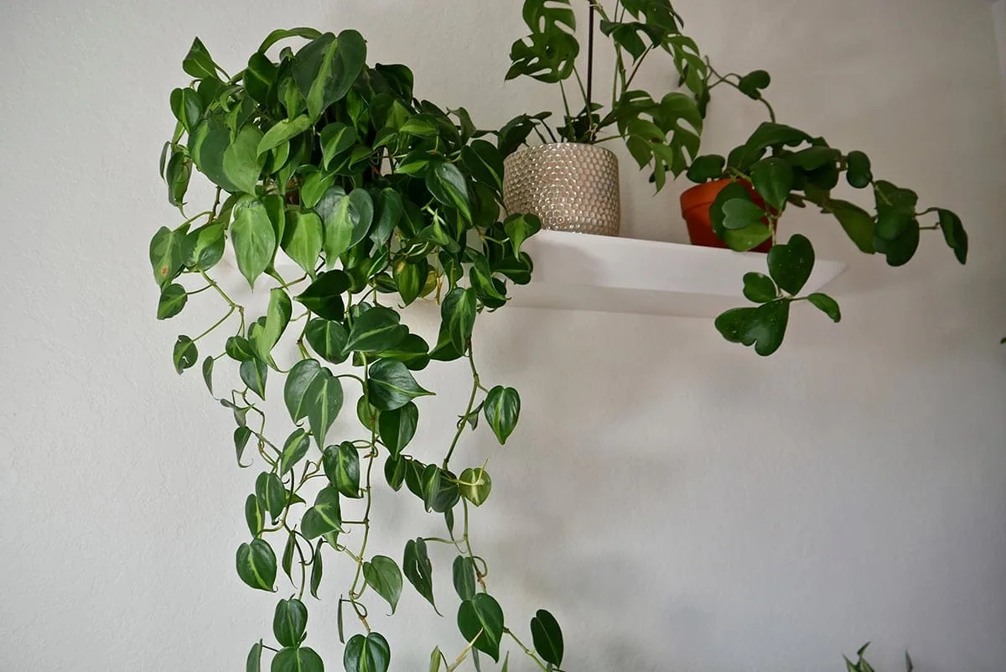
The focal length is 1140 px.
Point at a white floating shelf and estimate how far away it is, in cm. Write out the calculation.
Location: (640, 276)
Edges: (508, 284), (834, 278)
Span in the image = sqrt((834 - 508)**2 + (284 - 278)**2) = 326 px
Real span ~ 39.6 cm
Distance = focal length * real span / span in the image = 1140 * 39.6 / 326 = 138.5 cm
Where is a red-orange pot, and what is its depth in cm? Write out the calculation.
Location: (702, 216)
Edges: (681, 206), (766, 222)
Span in the image = sqrt((766 - 681)**2 + (222 - 206)**2) = 86 px
Real span ~ 11.1 cm
Distance = focal length * real span / span in the image = 1140 * 11.1 / 86 = 147.1 cm
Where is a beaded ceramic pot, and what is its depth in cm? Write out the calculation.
Location: (564, 187)
Edges: (504, 171), (619, 202)
Span in the image = sqrt((619 - 504)**2 + (202 - 171)**2) = 119 px
Real span ~ 14.1 cm
Distance = focal length * real span / span in the image = 1140 * 14.1 / 119 = 135.1 cm
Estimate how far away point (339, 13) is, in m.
1.43
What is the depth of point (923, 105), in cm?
186.7
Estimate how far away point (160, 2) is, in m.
1.35
